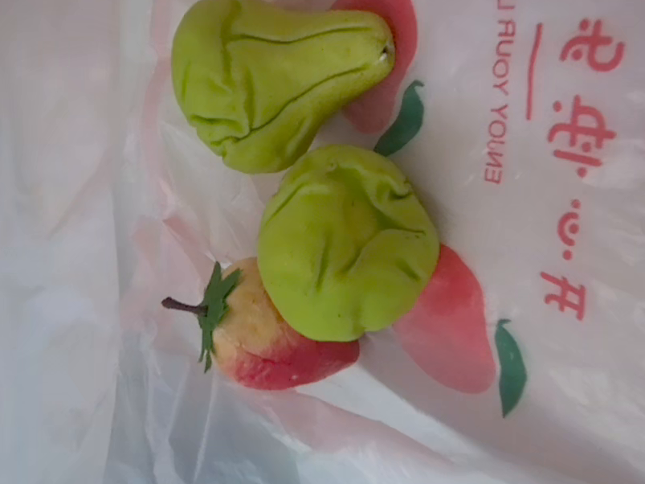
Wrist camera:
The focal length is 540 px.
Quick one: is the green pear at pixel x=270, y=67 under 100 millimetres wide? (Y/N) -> Y
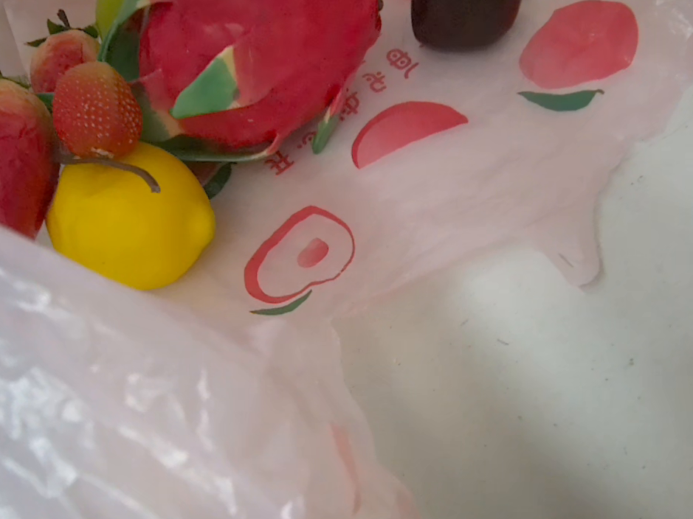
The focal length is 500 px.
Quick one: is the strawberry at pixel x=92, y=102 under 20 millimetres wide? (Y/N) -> N
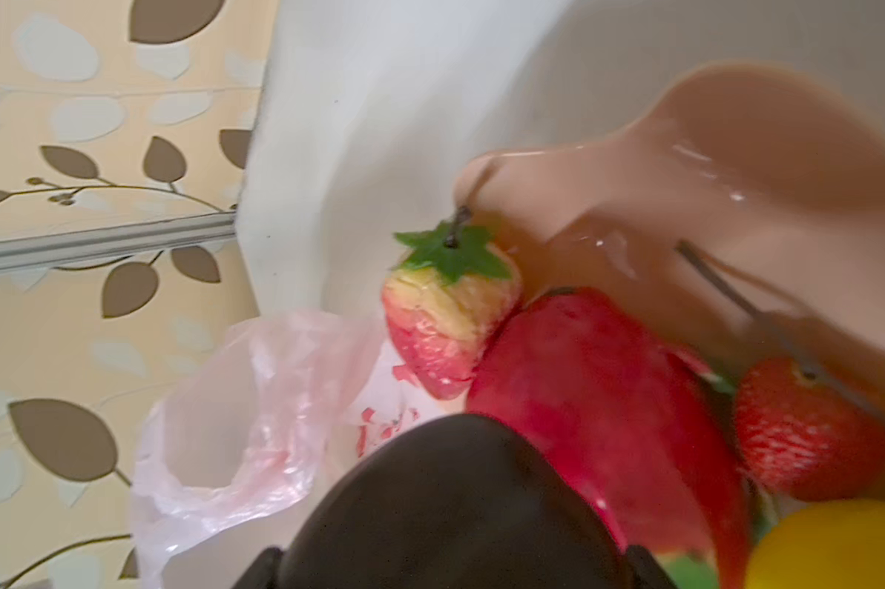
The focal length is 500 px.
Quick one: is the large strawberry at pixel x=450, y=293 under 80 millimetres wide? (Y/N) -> Y
